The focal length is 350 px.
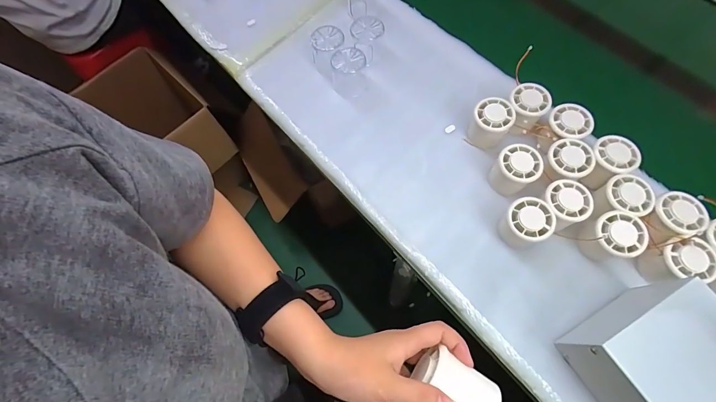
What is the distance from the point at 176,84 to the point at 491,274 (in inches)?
43.23

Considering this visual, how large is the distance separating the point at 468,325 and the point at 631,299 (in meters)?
0.202

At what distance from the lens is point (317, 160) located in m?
0.555

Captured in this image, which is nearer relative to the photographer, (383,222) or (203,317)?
(203,317)

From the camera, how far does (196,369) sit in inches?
6.91

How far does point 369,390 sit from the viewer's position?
0.248 metres

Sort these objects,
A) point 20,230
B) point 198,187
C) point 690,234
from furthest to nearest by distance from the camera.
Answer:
point 690,234
point 198,187
point 20,230

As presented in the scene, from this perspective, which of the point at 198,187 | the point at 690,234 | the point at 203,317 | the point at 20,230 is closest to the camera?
the point at 20,230

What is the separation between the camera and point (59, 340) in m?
0.141

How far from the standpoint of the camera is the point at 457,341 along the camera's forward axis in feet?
0.930

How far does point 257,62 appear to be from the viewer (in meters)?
0.638

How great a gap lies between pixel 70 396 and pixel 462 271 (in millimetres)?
416

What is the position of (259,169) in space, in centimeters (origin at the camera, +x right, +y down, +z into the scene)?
(-30.9, -9.8, 109.4)

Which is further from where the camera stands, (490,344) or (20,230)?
(490,344)

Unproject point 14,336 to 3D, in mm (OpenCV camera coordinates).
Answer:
(-130, 51, 132)

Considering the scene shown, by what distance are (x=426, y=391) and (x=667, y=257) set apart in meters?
0.362

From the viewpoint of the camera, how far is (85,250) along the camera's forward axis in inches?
5.67

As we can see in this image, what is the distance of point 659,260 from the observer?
16.88 inches

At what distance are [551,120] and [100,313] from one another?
0.531 metres

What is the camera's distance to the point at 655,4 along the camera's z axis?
934 millimetres

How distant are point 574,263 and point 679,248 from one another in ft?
0.352

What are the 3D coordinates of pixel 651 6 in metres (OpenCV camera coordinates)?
(0.790, -0.525, 0.942)

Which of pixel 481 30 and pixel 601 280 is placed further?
pixel 481 30
